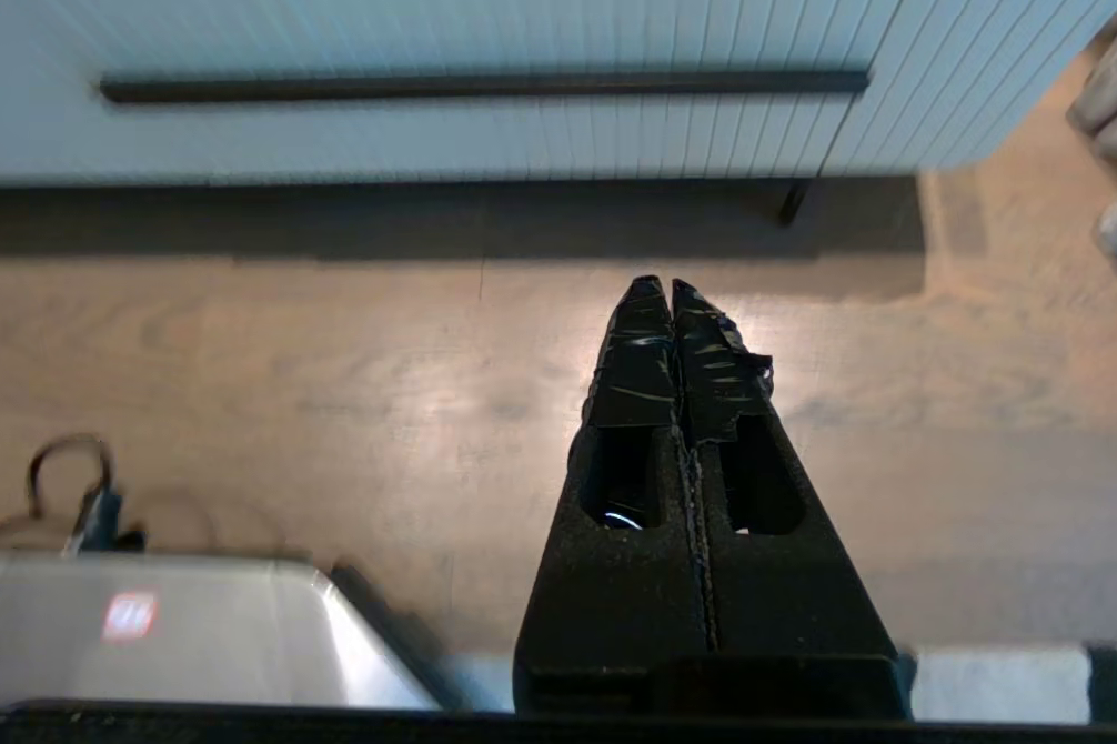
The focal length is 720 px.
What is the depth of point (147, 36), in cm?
50.7
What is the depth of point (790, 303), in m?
0.763
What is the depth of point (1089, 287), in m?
0.753
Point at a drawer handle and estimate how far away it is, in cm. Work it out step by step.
Pixel: (485, 87)
Edge pixels: (98, 91), (869, 79)
Span in pixels = √((869 − 98)² + (91 − 79)²) = 771 px
True span ≈ 59.0 cm
Distance from the camera = focal length × true span ÷ span in pixels = 720 × 59.0 ÷ 771 = 55.1 cm
